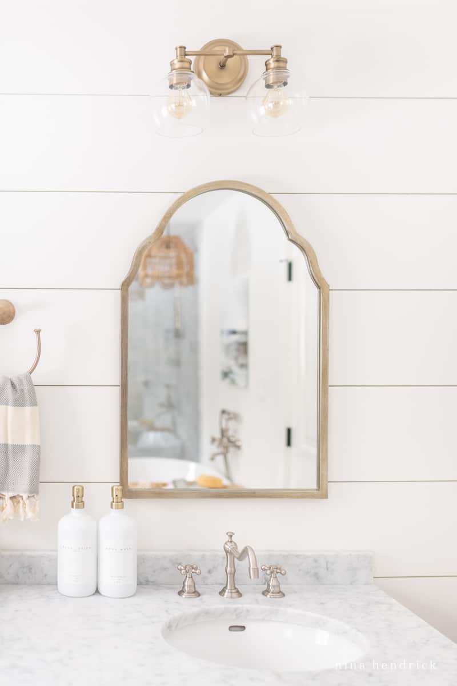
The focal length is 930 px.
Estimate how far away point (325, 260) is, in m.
2.228
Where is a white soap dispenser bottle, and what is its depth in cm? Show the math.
Position in the image: (117, 550)
Edges: (117, 486), (117, 597)
Size in pixels = 597 - 486 = 111 px
Real size: about 24.5 cm
Depth = focal length * real size / size in pixels = 930 * 24.5 / 111 = 205.3 cm
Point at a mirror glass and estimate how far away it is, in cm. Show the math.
Position in the image: (223, 353)
Edges: (223, 190), (223, 488)
Size in pixels = 488 - 190 = 298 px
Real size: about 70.1 cm
Depth = focal length * real size / size in pixels = 930 * 70.1 / 298 = 218.8 cm
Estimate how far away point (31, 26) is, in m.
2.200
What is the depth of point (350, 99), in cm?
223.0
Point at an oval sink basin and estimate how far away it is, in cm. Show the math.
Position in the image: (264, 638)
Edges: (161, 630), (365, 646)
Size in pixels = sqrt((365 - 161)^2 + (646 - 630)^2) = 205 px
Real size: about 43.5 cm
Depth = focal length * real size / size in pixels = 930 * 43.5 / 205 = 197.3 cm
